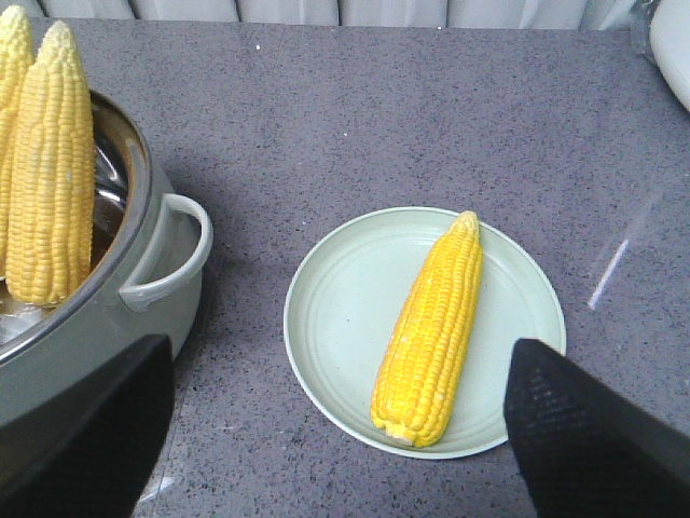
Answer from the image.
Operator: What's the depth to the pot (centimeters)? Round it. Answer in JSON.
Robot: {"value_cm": 29}
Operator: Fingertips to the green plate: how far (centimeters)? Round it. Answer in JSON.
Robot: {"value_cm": 30}
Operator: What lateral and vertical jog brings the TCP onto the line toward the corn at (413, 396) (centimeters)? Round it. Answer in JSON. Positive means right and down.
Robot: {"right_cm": 4, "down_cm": 13}
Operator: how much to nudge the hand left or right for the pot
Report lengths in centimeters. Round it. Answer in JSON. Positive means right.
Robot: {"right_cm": -11}
